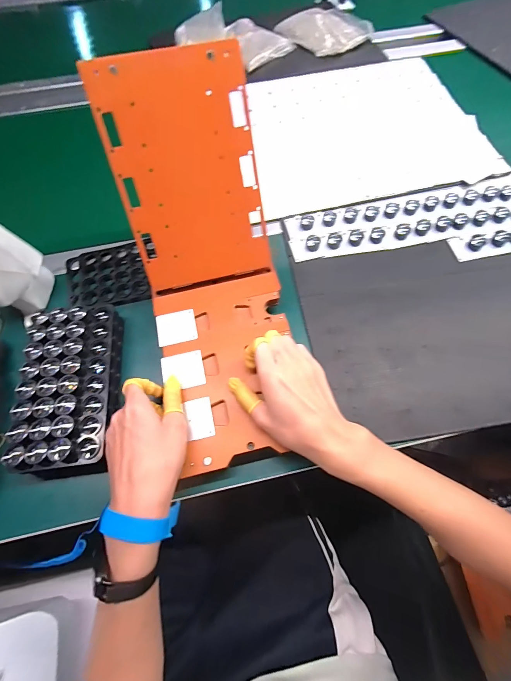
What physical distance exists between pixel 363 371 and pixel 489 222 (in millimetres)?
336

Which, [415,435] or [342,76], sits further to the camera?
[342,76]

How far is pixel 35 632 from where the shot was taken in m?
0.388

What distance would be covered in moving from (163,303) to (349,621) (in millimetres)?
500

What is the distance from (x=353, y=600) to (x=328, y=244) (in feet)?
1.717

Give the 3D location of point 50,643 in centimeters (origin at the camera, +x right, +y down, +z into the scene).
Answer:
(-26.1, 38.7, 39.4)

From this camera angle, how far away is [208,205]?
37.6 cm

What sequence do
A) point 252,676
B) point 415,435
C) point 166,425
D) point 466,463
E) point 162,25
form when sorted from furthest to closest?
point 162,25 → point 466,463 → point 252,676 → point 415,435 → point 166,425

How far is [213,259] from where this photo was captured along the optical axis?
40.0 cm

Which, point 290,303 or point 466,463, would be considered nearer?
point 290,303

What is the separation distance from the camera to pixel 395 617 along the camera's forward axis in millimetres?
671

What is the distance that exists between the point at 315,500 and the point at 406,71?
97.6 centimetres

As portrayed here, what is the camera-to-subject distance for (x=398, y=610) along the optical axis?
2.220ft

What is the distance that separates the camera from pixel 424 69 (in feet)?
2.094

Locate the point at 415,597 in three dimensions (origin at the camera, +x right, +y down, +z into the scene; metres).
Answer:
(0.354, 0.567, 0.682)

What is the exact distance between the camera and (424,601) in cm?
67.5

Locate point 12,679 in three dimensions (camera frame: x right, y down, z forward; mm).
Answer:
(-284, 396, 361)

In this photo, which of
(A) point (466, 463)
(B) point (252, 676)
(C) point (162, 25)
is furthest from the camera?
(C) point (162, 25)

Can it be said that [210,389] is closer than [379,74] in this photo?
Yes

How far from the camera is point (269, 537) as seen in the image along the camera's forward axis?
537mm

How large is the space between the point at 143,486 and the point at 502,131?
1437 millimetres

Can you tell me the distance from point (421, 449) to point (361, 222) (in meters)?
0.773

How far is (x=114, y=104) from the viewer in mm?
313
